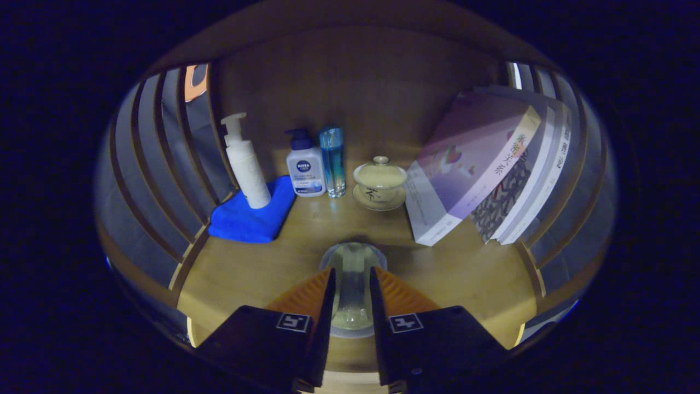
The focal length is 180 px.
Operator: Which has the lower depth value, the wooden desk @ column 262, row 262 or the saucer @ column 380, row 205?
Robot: the wooden desk
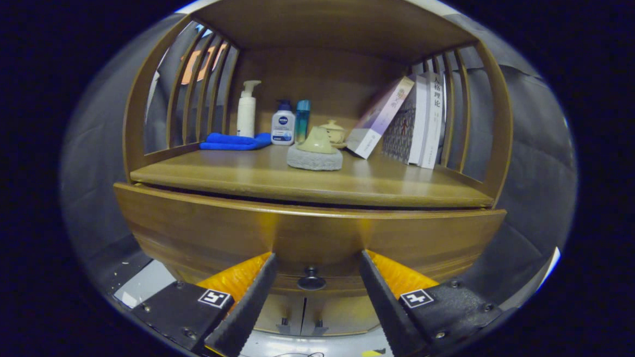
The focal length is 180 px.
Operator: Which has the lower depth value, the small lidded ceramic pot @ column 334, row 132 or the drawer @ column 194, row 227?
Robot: the drawer
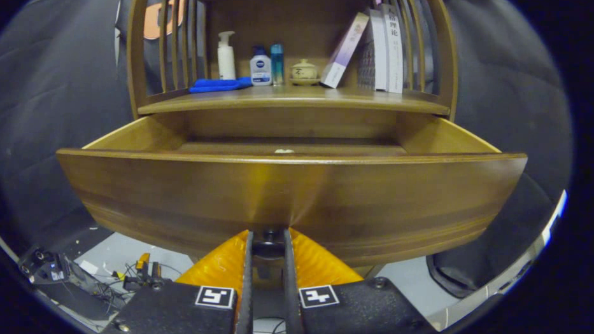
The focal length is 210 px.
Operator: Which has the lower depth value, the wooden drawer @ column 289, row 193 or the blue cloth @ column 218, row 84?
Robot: the wooden drawer
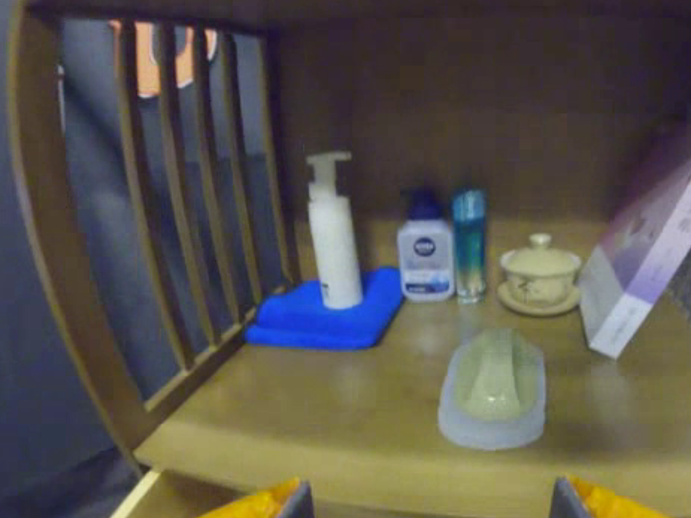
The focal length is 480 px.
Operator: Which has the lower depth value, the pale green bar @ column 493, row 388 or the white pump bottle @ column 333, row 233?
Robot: the pale green bar
